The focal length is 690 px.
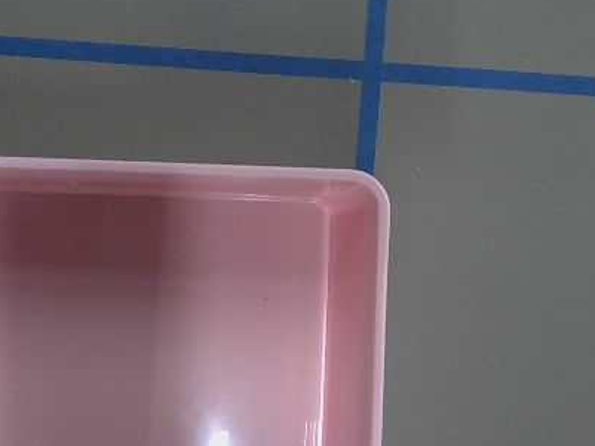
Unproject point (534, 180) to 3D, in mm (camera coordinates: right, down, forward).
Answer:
(125, -23, 370)

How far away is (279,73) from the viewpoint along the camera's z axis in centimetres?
36.0

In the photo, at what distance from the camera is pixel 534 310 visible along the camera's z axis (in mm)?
372

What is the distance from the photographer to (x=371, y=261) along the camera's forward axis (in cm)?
27.2

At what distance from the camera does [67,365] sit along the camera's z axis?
35.4 centimetres

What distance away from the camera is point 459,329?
0.369m

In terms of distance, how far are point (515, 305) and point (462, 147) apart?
0.291ft

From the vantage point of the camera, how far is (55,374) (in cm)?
35.4

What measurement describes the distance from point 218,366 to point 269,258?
63mm

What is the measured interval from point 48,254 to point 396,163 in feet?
0.620

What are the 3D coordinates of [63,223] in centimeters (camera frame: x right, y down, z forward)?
(-12.2, 0.0, 35.2)

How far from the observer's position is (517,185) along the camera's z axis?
1.211 ft

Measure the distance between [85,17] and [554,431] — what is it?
0.331m

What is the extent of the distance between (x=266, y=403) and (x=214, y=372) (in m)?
0.032

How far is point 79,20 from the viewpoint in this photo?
35.3 cm

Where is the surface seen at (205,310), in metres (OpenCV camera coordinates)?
(-0.048, 0.046, 0.358)

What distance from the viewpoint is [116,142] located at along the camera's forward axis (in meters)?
0.356

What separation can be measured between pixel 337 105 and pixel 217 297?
119 millimetres
